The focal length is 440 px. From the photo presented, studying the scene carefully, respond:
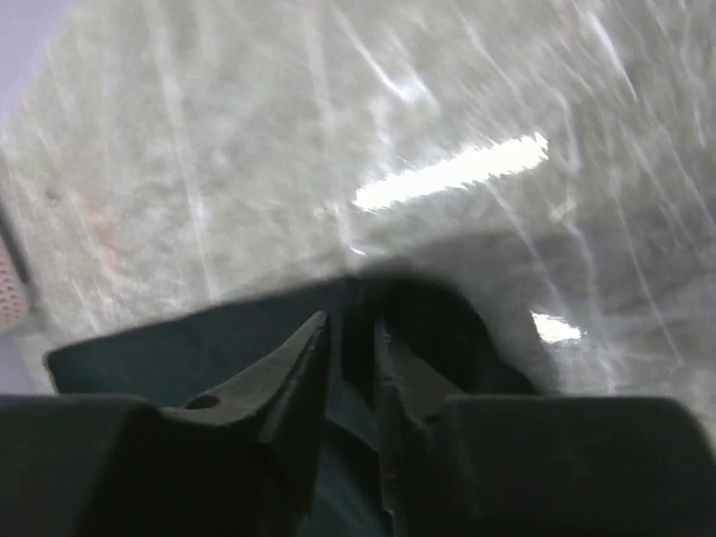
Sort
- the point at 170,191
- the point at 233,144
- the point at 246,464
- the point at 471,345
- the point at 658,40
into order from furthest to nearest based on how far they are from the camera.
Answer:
1. the point at 170,191
2. the point at 233,144
3. the point at 471,345
4. the point at 658,40
5. the point at 246,464

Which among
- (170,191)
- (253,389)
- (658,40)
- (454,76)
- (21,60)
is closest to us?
(253,389)

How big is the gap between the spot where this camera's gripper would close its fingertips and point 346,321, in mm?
53

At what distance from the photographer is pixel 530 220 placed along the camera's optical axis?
13.9 cm

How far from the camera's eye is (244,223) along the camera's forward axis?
9.19 inches

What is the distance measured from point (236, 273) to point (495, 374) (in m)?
0.157

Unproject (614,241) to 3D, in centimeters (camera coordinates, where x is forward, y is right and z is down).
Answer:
(12.6, 7.1, -0.7)

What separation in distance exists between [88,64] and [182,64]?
111 mm

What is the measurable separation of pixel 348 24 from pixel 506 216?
0.089 meters

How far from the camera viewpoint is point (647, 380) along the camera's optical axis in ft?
0.434

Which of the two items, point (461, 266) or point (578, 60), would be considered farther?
point (461, 266)

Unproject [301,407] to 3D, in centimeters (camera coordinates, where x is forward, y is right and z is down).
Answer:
(10.3, -1.5, 3.3)

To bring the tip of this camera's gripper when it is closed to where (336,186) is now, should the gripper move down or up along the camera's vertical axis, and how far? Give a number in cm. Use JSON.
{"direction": "up", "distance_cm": 5.2}

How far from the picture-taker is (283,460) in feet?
0.283

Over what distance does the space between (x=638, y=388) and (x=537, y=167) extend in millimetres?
75

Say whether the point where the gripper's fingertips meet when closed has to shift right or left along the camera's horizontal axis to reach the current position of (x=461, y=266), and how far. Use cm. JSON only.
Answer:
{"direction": "right", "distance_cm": 4.0}

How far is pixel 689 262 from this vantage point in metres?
0.116

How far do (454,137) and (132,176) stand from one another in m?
0.241

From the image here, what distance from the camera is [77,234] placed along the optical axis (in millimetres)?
397

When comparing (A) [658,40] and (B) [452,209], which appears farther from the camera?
(B) [452,209]

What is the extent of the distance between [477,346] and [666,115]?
0.308ft

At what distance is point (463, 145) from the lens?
0.477 ft

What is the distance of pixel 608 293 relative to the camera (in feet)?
0.432

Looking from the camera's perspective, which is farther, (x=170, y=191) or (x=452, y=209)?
(x=170, y=191)

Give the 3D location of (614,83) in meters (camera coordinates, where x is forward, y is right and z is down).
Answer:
(0.115, 0.065, -0.048)

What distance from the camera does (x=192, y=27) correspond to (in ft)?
0.689

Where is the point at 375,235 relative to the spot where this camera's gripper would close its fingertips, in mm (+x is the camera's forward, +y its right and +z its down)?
(31, 9, -31)
